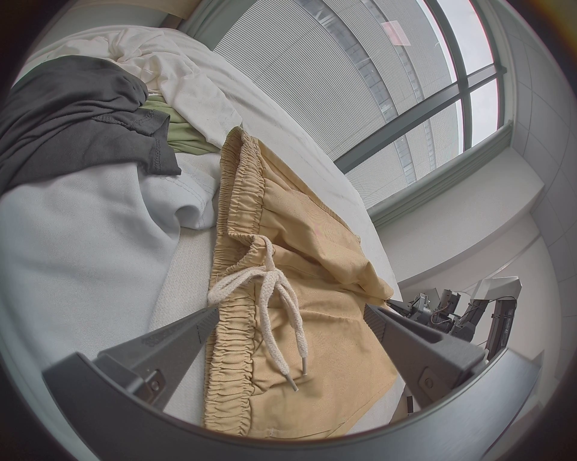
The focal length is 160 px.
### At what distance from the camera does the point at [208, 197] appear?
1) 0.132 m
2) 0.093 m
1

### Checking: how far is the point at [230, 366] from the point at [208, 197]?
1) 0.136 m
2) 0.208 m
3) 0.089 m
1

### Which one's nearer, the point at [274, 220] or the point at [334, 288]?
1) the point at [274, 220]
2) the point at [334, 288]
1

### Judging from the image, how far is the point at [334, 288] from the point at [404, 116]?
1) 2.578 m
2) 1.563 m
2

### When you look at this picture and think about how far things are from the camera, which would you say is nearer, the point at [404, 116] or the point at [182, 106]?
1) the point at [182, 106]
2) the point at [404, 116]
1

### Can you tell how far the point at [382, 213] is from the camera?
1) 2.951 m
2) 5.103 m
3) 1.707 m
3

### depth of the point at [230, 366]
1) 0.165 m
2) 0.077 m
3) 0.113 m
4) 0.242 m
2

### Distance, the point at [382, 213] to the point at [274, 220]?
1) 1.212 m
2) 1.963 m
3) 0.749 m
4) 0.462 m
2

